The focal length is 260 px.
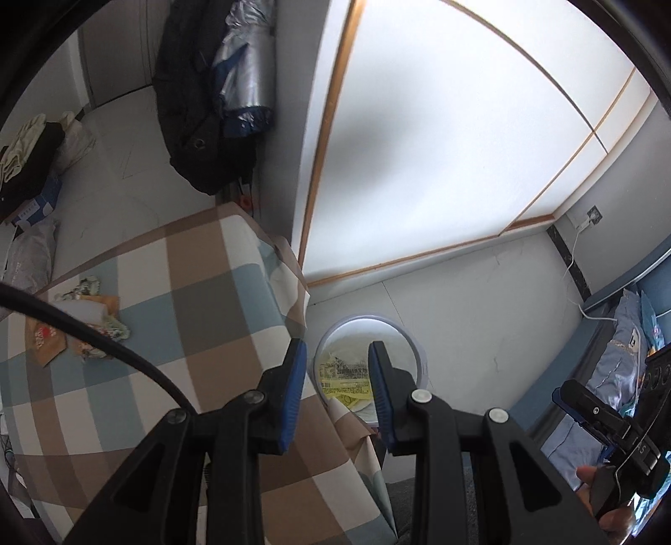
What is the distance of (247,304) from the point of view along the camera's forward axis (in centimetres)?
21.4

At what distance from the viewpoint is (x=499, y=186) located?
47.4cm

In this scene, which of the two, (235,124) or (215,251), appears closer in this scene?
(215,251)

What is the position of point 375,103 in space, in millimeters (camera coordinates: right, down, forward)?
(40, -184, 211)

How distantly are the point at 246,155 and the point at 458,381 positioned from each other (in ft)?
2.56

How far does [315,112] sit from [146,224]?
808mm

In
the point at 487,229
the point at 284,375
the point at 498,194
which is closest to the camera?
the point at 284,375

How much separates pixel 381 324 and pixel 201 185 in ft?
1.43

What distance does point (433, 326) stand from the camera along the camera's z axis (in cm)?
73.8

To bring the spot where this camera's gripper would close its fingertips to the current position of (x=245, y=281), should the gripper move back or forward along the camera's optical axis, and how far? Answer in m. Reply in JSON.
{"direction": "forward", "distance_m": 0.093}

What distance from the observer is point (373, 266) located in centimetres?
62.6

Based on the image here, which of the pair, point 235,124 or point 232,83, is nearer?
point 232,83

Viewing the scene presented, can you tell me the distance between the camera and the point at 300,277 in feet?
1.35

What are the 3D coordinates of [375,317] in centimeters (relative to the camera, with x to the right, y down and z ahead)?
(7.4, 5.8, 46.6)

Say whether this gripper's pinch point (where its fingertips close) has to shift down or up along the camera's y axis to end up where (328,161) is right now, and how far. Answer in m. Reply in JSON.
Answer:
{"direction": "up", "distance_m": 0.174}

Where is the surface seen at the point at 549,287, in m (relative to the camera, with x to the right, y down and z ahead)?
(1.054, 0.006, 0.953)

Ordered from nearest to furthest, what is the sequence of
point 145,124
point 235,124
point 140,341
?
point 140,341, point 235,124, point 145,124

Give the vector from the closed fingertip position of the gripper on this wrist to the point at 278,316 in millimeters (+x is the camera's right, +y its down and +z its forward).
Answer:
(-49, -9, 88)

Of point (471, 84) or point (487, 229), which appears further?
point (487, 229)

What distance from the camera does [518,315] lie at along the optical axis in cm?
83.1

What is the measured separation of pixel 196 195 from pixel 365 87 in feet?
2.63

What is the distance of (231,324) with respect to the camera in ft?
0.67

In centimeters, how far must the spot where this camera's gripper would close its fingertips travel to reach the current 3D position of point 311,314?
55.7

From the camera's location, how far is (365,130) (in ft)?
0.79

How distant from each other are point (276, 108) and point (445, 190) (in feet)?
1.05

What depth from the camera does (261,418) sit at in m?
0.07

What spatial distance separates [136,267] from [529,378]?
1.12m
